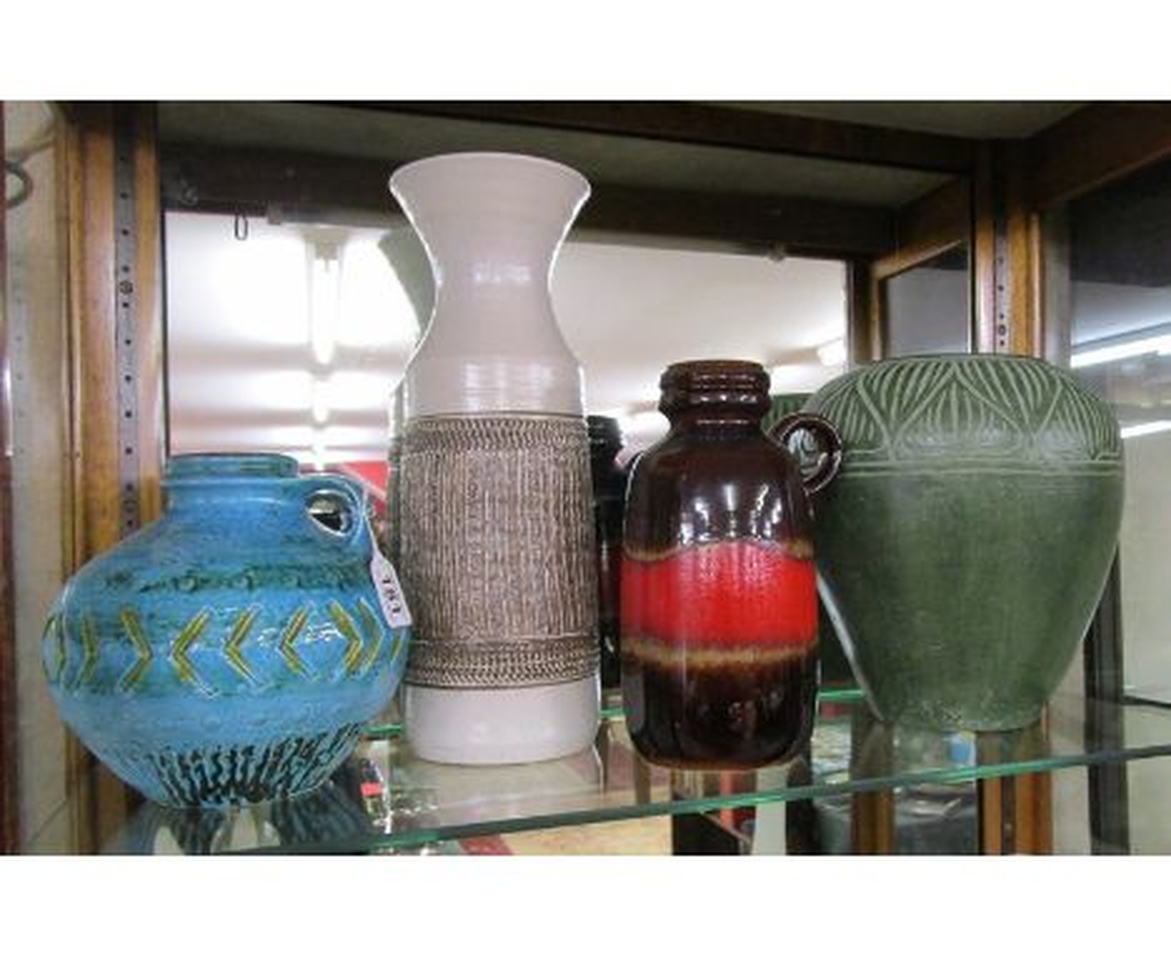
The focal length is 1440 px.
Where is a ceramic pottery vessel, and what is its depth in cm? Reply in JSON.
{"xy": [496, 474], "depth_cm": 98.2}
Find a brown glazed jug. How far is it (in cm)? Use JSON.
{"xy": [721, 576], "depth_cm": 93.2}
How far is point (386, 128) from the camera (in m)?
1.201
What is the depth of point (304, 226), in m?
1.237
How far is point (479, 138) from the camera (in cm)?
123.3
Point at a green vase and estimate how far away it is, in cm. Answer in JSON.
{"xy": [967, 531], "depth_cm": 98.4}
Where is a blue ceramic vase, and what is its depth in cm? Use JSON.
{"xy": [228, 636], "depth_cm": 84.7}
